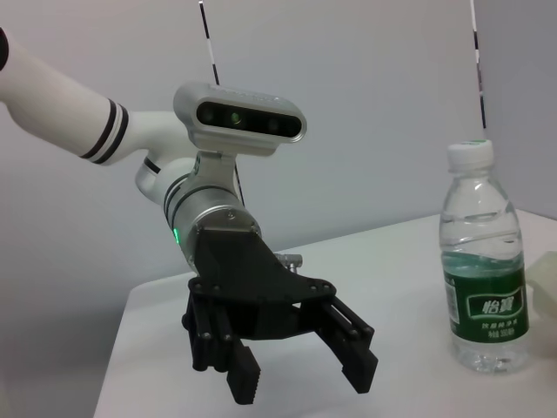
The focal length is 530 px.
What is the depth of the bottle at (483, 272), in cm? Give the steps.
Physical size ≈ 17.7 cm
Edges: (470, 142), (494, 371)
Apparent size = √((494 - 470)² + (371 - 142)²) = 230 px
Distance from the camera = focal length × physical size / apparent size = 530 × 17.7 / 230 = 40.8 cm
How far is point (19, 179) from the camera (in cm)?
75.9
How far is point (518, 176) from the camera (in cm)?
79.5
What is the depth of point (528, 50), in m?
0.711
